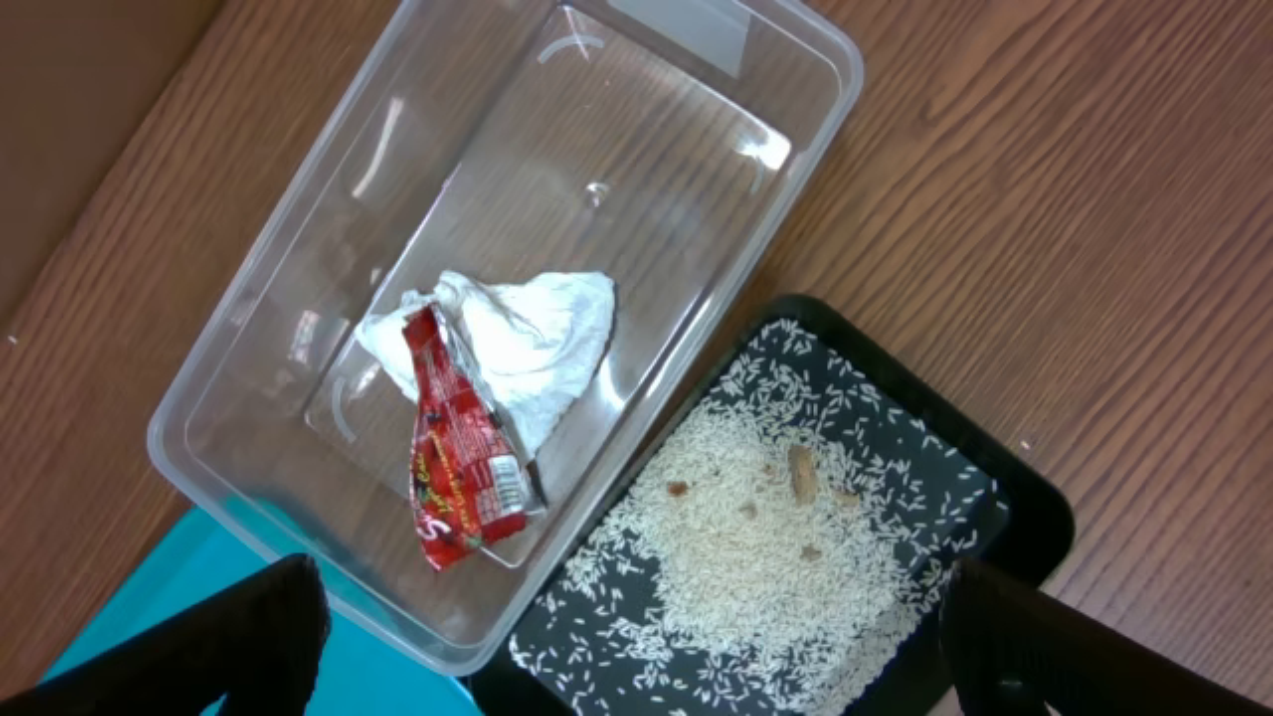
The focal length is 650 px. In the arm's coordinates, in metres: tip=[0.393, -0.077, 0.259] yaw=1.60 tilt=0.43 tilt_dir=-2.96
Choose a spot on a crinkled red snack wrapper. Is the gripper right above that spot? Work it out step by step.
Crinkled red snack wrapper: pixel (470, 486)
Spot straight below the gripper: (668, 417)
Gap right in the picture ~ -0.104 m
Gap up in the picture ~ -0.036 m
Picture right, in the arm's axes = (cos(yaw), sin(yaw)) = (cos(1.60), sin(1.60)) = (-0.029, 1.000)
Picture up, in the arm's axes = (-sin(yaw), cos(yaw)) = (-1.000, -0.029)
Move = gap right * picture right + gap up * picture up = -0.104 * (-0.029, 1.000) + (-0.036) * (-1.000, -0.029) = (0.039, -0.103) m
New position = tip + move = (0.393, -0.077) + (0.039, -0.103) = (0.432, -0.180) m
Length of the move = sqrt(0.039**2 + (-0.103)**2) = 0.110 m
Lined up (within 0.02 m)? 0.110 >= 0.02, so no
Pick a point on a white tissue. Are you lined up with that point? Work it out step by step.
White tissue: pixel (532, 327)
Spot straight below the gripper: (668, 417)
Gap right in the picture ~ -0.073 m
Gap up in the picture ~ 0.049 m
Picture right, in the arm's axes = (cos(yaw), sin(yaw)) = (cos(1.60), sin(1.60)) = (-0.029, 1.000)
Picture up, in the arm's axes = (-sin(yaw), cos(yaw)) = (-1.000, -0.029)
Move = gap right * picture right + gap up * picture up = -0.073 * (-0.029, 1.000) + 0.049 * (-1.000, -0.029) = (-0.047, -0.074) m
New position = tip + move = (0.393, -0.077) + (-0.047, -0.074) = (0.346, -0.151) m
Length of the move = sqrt((-0.047)**2 + (-0.074)**2) = 0.088 m
Lined up (within 0.02 m)? 0.088 >= 0.02, so no
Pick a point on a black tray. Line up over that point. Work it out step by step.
Black tray: pixel (1031, 528)
Spot straight below the gripper: (668, 417)
Gap right in the picture ~ 0.186 m
Gap up in the picture ~ -0.053 m
Picture right, in the arm's axes = (cos(yaw), sin(yaw)) = (cos(1.60), sin(1.60)) = (-0.029, 1.000)
Picture up, in the arm's axes = (-sin(yaw), cos(yaw)) = (-1.000, -0.029)
Move = gap right * picture right + gap up * picture up = 0.186 * (-0.029, 1.000) + (-0.053) * (-1.000, -0.029) = (0.048, 0.188) m
New position = tip + move = (0.393, -0.077) + (0.048, 0.188) = (0.441, 0.111) m
Length of the move = sqrt(0.048**2 + 0.188**2) = 0.194 m
Lined up already (within 0.02 m)? 0.194 >= 0.02, so no
